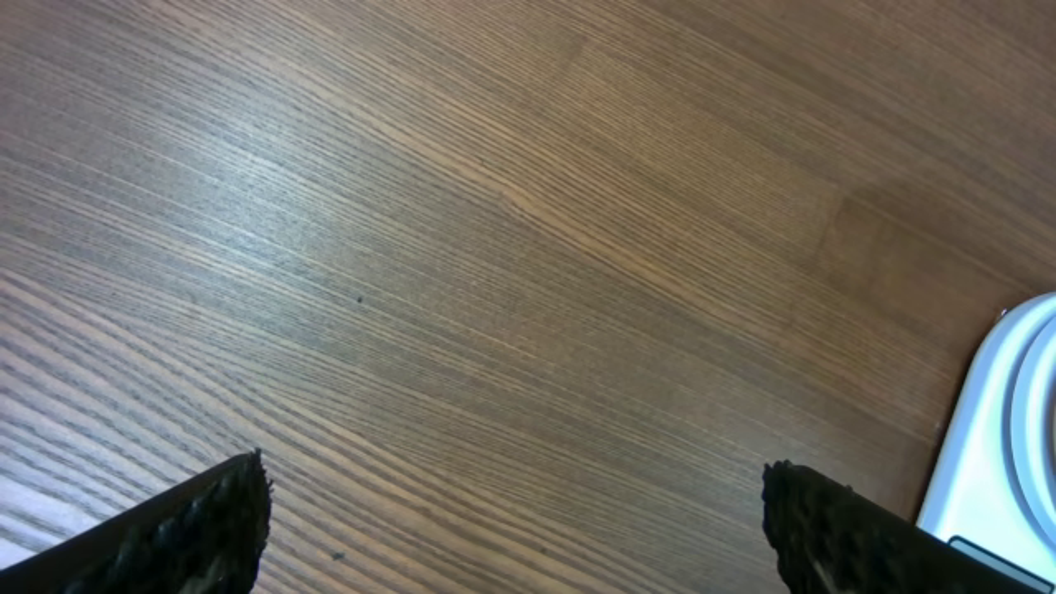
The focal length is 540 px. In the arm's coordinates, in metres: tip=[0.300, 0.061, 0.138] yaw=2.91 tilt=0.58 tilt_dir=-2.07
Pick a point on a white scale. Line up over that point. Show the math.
White scale: at (987, 512)
Where the gripper would land: (469, 406)
Error right in the image ~ 0.257 m
Error up in the image ~ -0.053 m
Image right, in the arm's axes = (cos(yaw), sin(yaw)) = (cos(2.91), sin(2.91)) = (-0.973, 0.230)
Image up, in the arm's axes = (-sin(yaw), cos(yaw)) = (-0.230, -0.973)
Move = error right * image right + error up * image up = 0.257 * (-0.973, 0.230) + (-0.053) * (-0.230, -0.973) = (-0.238, 0.111) m
New position = tip + move = (0.300, 0.061) + (-0.238, 0.111) = (0.062, 0.172) m
Distance to move = sqrt((-0.238)**2 + 0.111**2) = 0.263 m
Lined up before moving (within 0.02 m)? 0.263 >= 0.02, so no
